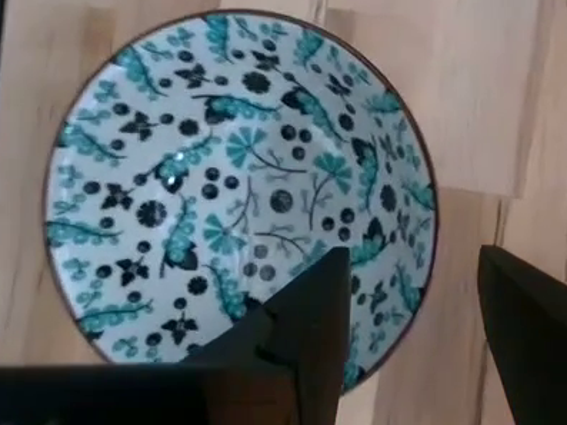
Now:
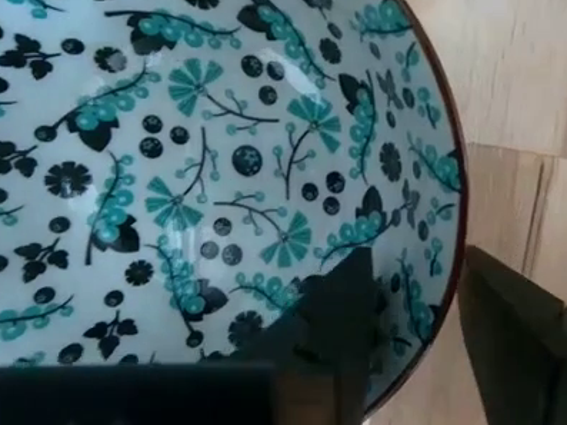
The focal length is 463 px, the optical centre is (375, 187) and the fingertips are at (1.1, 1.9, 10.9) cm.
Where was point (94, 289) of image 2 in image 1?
[167, 296]
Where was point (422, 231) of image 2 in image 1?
[410, 241]
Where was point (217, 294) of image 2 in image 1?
[255, 303]
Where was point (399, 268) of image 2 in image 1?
[396, 270]
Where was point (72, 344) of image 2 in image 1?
[154, 333]
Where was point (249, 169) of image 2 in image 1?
[282, 207]
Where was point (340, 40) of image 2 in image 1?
[354, 115]
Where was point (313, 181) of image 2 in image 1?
[330, 215]
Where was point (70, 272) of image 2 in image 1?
[150, 282]
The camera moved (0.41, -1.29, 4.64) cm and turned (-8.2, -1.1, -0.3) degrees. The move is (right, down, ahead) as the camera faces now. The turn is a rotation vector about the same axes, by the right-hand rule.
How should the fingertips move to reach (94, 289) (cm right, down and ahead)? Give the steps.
Same point in image 1: (167, 296)
Lens distortion: small
Without the rotation = (167, 296) rotated by (8.2, 1.1, 0.3) degrees = (182, 226)
Shift in x = 182 - 94 = 88 px
Pixels from centre = 182 - 375 = -193 px
Depth = (focal length · move right - pixels from centre · move ahead) / shift = (463 · 0.41 - (-193) · 4.64) / 88 = (189.83 - (-895.52)) / 88 = 1085.35 / 88 = 12.3 cm
Right of the camera = (x - centre x) · depth / focal length = (94 - 375) · 12.3 / 463 = -7.5 cm
Down from the camera = (y - centre y) · depth / focal length = (289 - 187) · 12.3 / 463 = 2.7 cm
From the fingertips = (right, down, depth) - fingertips = (-7.5, 2.7, 12.3) - (1.1, 1.9, 10.9) = (-8.6, 0.8, 1.4) cm
Between the fingers? no
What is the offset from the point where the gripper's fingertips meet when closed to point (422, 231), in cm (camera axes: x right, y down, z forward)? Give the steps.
Same point in image 1: (410, 241)
Lens distortion: small
Without the rotation = (410, 241) rotated by (8.2, 1.1, 0.3) degrees = (419, 175)
Shift in y = 175 - 231 = -56 px
Pixels from centre = 175 - 187 = -12 px
Depth = (focal length · move down - pixels from centre · move ahead) / shift = (463 · (-1.29) - (-12) · 4.64) / (-56) = (-597.27 - (-55.68)) / (-56) = -541.59 / (-56) = 9.7 cm
Right of the camera = (x - centre x) · depth / focal length = (422 - 375) · 9.7 / 463 = 1.0 cm
Down from the camera = (y - centre y) · depth / focal length = (231 - 187) · 9.7 / 463 = 0.9 cm
From the fingertips = (right, down, depth) - fingertips = (1.0, 0.9, 9.7) - (1.1, 1.9, 10.9) = (-0.1, -1.0, -1.2) cm
Between the fingers? maybe
